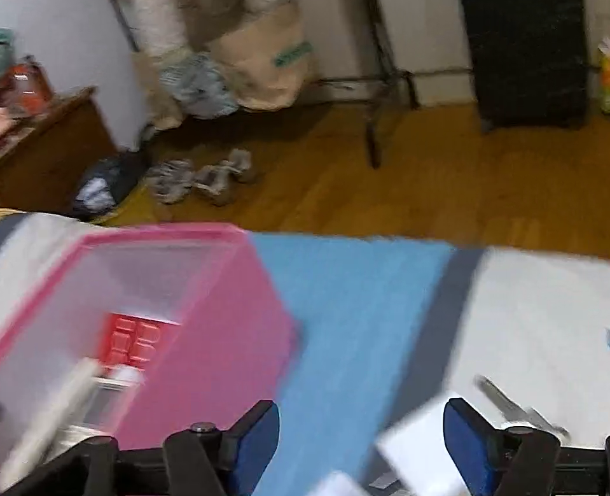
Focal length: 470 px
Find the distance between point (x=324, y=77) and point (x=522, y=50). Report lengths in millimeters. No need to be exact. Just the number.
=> 763
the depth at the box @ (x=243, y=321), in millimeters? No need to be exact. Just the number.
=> 288
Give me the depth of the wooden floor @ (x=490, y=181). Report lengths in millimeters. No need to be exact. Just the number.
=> 1180
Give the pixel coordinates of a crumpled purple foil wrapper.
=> Crumpled purple foil wrapper not found
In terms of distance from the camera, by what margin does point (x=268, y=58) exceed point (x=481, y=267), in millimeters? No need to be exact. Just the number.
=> 1076
